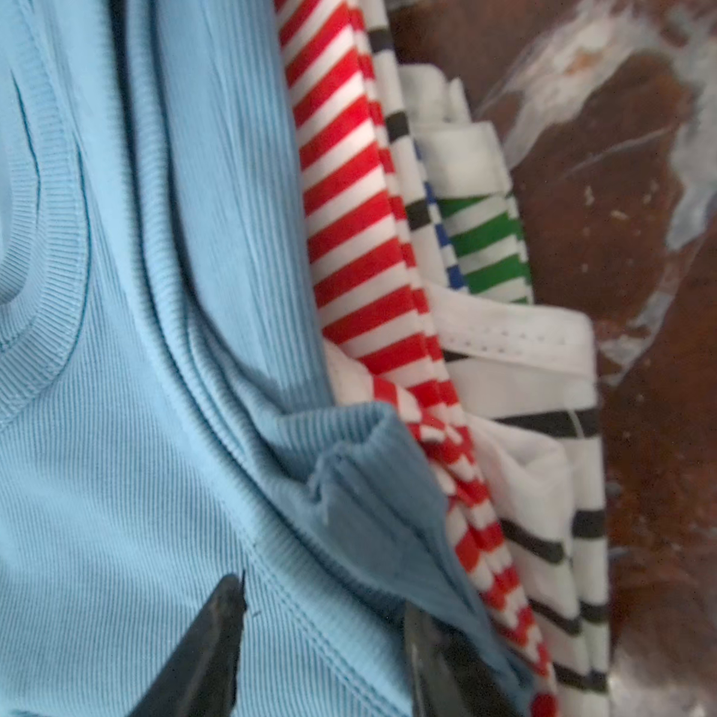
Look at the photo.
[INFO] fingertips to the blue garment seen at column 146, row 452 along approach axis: 3.6 cm
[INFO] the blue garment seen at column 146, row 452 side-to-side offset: left by 5.4 cm
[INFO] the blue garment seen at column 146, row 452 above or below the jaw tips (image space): above
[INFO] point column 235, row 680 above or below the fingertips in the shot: below
